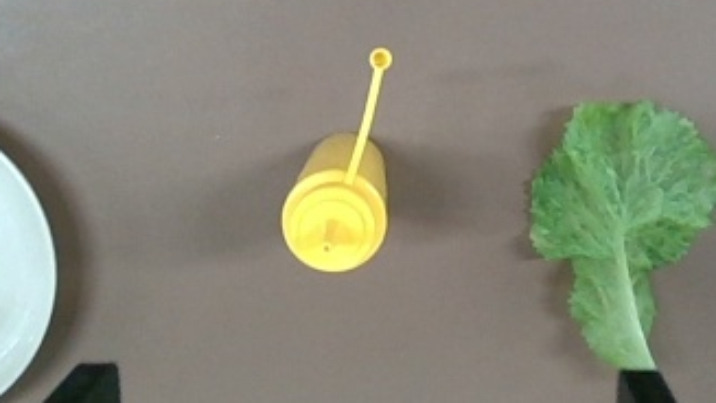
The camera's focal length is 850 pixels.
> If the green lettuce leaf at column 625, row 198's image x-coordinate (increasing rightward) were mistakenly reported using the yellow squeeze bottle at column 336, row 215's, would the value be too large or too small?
Too small
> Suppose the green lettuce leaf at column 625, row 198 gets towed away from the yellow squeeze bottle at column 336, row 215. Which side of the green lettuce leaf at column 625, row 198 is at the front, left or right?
Right
